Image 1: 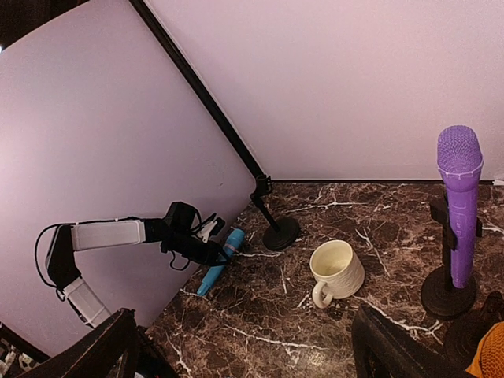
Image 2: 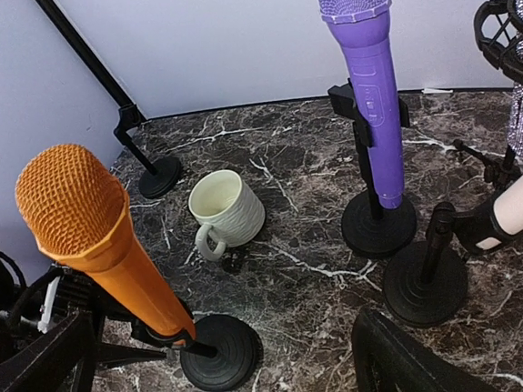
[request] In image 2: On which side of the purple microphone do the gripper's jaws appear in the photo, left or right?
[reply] left
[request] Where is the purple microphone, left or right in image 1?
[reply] right
